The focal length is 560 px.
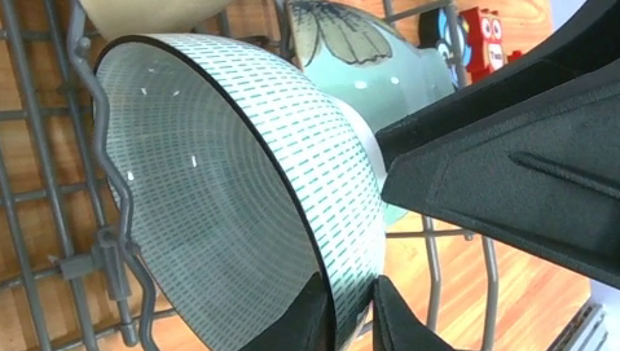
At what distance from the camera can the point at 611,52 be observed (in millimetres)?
177

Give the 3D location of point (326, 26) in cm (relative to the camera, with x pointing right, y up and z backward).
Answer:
(0.7, 5.5, -21.2)

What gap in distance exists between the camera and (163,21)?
18.0cm

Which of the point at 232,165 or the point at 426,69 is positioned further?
the point at 426,69

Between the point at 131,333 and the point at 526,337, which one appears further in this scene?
the point at 526,337

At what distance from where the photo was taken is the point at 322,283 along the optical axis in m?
0.13

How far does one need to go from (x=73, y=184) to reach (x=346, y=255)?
5.47 inches

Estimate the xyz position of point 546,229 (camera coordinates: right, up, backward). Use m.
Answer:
(0.065, -0.015, -0.149)

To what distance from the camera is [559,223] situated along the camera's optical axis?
14.9 cm

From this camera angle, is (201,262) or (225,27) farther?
(225,27)

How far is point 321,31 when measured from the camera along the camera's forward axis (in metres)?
0.21

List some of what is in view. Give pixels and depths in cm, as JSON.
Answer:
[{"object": "green-dashed bowl", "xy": [221, 194], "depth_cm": 18.7}]

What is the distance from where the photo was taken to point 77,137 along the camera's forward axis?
22.7 cm

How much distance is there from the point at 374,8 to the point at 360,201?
28.8cm

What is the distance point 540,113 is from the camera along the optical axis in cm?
13.9

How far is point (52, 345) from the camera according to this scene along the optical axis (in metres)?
0.21

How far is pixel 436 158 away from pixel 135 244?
0.342 feet

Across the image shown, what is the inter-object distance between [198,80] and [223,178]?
0.115 ft
